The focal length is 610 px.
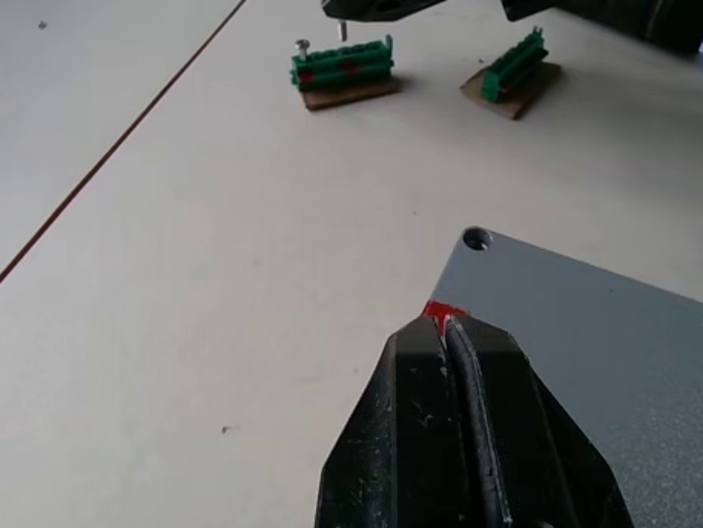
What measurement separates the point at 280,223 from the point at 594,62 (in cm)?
18.7

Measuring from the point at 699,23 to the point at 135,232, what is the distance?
28.1cm

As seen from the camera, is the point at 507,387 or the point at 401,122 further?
the point at 401,122

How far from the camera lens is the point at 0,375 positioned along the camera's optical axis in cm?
19.9

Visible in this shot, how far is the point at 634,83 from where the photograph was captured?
0.29m

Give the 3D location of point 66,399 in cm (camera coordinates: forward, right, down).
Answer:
(19.3, -9.0, 4.3)

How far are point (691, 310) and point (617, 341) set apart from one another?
2.2 centimetres

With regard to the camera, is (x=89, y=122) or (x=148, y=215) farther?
(x=89, y=122)

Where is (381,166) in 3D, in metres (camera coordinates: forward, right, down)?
(0.258, 0.013, -0.041)

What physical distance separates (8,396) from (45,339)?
0.071 ft

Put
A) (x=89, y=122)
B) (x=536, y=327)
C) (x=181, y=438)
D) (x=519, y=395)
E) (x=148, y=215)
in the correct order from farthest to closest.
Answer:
(x=89, y=122) > (x=148, y=215) > (x=181, y=438) > (x=536, y=327) > (x=519, y=395)

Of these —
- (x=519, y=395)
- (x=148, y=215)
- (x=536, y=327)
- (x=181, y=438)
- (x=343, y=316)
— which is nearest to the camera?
(x=519, y=395)

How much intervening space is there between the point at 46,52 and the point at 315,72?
0.454ft

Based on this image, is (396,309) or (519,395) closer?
(519,395)

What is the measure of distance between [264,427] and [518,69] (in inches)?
7.83

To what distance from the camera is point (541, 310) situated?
144 millimetres

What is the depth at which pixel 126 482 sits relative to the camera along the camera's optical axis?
17.7cm

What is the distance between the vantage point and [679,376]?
0.434 ft

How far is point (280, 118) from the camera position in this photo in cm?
27.7

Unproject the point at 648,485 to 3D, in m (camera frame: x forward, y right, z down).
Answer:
(0.117, 0.061, 0.045)

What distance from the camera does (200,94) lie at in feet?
0.94

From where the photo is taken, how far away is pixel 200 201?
0.25 metres

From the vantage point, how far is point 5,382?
0.20 m
